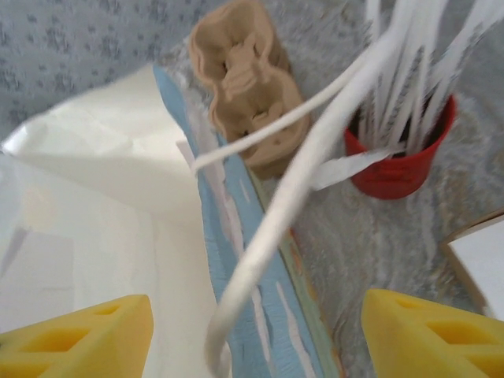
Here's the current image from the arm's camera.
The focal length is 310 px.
- Along the gripper's forward direction, how far do the fingertips have left to the red holder near x=394, y=177? Answer in mm. Roughly is fine.
- 185 mm.
- Which way is the red holder near x=394, y=177 from the fingertips, left or right, and how far? Answer in mm. Roughly is fine.
- 128 mm right.
